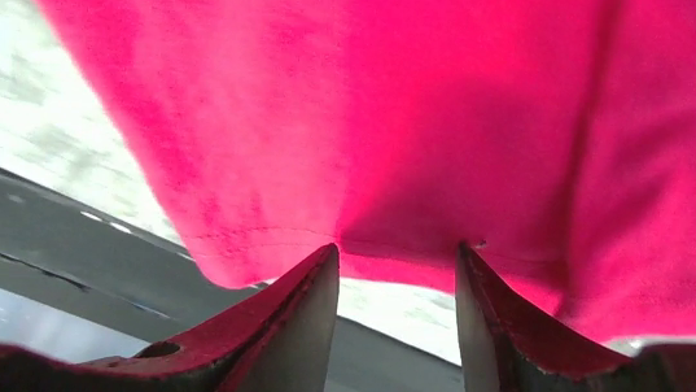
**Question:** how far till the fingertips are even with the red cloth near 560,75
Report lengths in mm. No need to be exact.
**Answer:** 15 mm

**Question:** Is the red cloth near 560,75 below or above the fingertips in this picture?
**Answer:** above

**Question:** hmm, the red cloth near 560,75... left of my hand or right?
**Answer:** right

